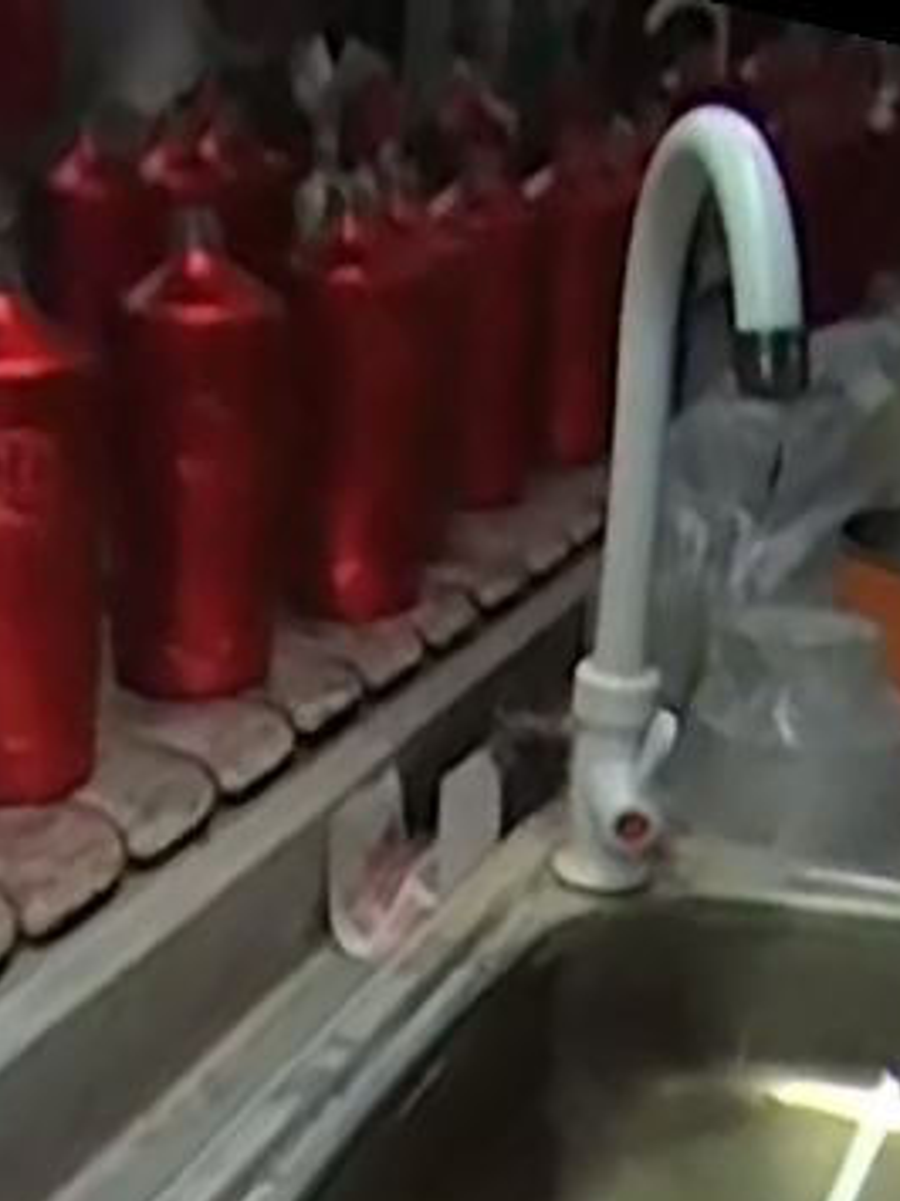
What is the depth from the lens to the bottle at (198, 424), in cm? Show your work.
Edge pixels: (198, 206), (198, 699)
Real span across the view ≈ 22.2 cm
Apparent span = 699 − 206 = 493 px
Focal length ≈ 2230 px
Distance = focal length × real span / apparent span = 2230 × 22.2 / 493 = 100.4 cm
